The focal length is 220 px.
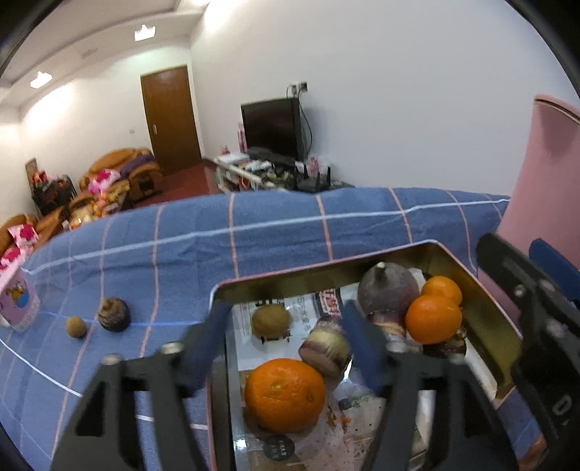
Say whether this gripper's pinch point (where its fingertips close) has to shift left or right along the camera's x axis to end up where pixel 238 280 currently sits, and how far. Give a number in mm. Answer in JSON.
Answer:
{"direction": "left", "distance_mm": 32}

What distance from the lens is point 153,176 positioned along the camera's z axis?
102.96 inches

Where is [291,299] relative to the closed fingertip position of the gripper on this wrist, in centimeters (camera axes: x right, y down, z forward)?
(0.7, 0.8, 5.1)

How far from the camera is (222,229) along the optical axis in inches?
8.36

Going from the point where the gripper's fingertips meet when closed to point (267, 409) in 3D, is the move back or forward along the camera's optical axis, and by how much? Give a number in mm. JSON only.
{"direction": "back", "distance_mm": 38}

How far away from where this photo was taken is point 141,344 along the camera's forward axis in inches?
6.20

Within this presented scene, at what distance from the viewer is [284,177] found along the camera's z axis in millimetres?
1344

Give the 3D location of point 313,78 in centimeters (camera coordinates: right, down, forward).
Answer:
(19.4, -109.5, 112.1)

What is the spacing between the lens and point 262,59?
4.569ft

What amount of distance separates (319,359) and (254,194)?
0.571 ft

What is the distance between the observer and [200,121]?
11.091 feet

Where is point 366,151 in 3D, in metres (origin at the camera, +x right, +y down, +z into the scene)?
(0.459, -0.530, 1.084)

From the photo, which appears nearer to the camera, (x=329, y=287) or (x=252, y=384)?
(x=252, y=384)

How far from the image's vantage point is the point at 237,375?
0.138 metres

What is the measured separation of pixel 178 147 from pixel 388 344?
4.427 m

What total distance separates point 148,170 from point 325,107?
253.4cm

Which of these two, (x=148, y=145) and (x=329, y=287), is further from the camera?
(x=148, y=145)

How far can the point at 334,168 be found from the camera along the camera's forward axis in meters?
1.350

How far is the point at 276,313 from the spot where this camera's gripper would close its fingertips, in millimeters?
27

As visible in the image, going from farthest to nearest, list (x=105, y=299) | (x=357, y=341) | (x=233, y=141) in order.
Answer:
(x=233, y=141)
(x=105, y=299)
(x=357, y=341)

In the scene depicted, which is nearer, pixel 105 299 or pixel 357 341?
pixel 357 341

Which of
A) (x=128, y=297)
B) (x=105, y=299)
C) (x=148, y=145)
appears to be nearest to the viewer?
(x=105, y=299)

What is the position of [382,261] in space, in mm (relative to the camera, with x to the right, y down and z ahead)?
(85, 11, 177)

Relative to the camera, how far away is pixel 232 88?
2001 millimetres

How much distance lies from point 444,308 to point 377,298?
0.049m

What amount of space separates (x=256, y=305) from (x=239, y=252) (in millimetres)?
56

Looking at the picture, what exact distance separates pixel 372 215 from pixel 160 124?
429.8 centimetres
